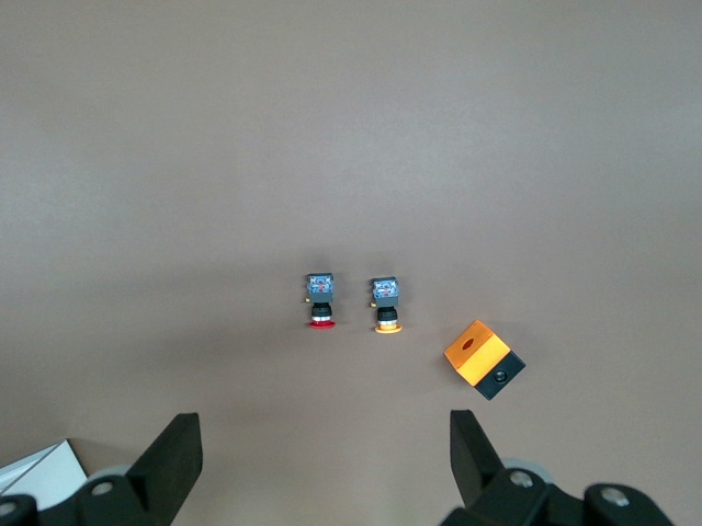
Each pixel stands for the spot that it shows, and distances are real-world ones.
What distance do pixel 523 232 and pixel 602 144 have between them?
166 millimetres

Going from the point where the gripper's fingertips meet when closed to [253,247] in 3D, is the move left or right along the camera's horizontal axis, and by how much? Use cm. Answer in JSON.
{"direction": "left", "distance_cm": 13.1}

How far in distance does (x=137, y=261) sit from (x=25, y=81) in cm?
27.7

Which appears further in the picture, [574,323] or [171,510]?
[574,323]

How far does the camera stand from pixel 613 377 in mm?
653

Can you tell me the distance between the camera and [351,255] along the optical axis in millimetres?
612

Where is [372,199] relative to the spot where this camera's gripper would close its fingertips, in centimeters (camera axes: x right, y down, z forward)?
(3.7, -15.1, 43.7)

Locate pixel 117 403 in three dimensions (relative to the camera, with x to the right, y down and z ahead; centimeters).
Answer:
(-35.5, 21.0, 63.5)

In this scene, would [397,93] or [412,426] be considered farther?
[412,426]

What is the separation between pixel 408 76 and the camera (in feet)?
1.893

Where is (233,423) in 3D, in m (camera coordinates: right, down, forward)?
(-0.184, 0.243, 0.645)

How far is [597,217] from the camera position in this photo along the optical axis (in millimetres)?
614

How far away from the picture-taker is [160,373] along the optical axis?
0.630m

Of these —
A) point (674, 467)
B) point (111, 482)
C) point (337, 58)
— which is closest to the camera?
point (111, 482)

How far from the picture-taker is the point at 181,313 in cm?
61.7

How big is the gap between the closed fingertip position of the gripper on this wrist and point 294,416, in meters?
0.519

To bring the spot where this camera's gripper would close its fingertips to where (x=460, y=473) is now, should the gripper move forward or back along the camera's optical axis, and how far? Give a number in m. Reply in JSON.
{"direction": "back", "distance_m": 0.030}

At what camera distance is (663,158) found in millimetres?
604

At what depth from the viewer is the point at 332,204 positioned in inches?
23.64

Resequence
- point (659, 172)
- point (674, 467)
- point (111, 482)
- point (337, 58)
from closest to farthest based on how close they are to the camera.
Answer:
point (111, 482), point (337, 58), point (659, 172), point (674, 467)

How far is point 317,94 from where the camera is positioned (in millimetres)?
577

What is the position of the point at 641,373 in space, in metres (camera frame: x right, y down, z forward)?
(0.447, 0.169, 0.653)

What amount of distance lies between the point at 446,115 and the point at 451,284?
0.784 ft

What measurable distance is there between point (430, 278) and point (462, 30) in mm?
344

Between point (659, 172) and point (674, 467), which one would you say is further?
point (674, 467)

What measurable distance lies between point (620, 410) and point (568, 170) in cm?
38.6

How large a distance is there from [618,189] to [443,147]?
26.3 centimetres
